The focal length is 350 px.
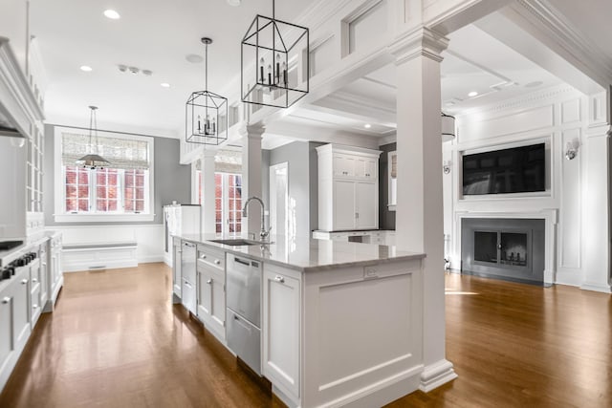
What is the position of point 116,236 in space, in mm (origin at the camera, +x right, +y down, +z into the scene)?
(-4184, 717, 7617)

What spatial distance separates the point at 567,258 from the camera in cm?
515

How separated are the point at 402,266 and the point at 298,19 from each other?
2.65 m

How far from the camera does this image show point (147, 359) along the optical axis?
2.71 m

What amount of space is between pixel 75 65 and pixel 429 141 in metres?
4.74

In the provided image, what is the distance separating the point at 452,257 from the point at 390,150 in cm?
268

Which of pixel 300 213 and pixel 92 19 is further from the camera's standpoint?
pixel 300 213

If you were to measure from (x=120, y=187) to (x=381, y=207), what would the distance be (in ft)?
19.5

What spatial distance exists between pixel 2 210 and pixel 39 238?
1902 millimetres

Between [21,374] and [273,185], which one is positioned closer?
[21,374]

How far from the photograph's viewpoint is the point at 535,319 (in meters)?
3.60

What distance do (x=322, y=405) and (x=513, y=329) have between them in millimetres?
2406

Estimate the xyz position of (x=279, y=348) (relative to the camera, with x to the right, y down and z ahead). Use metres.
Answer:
(-0.15, 0.84, 2.01)

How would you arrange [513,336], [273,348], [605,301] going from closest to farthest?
[273,348] → [513,336] → [605,301]

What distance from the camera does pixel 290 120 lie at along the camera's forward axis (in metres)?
6.50

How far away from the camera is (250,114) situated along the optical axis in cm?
448

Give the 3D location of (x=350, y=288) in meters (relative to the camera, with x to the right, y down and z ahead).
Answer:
(0.25, 0.47, 1.95)

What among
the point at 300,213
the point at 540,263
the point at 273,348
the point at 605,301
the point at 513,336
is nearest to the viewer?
the point at 273,348

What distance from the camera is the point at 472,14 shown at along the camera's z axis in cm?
203

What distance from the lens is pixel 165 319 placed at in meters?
3.72

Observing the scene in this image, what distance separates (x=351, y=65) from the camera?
2732 mm

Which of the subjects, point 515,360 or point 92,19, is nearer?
point 515,360

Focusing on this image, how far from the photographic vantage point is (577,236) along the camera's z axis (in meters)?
5.04
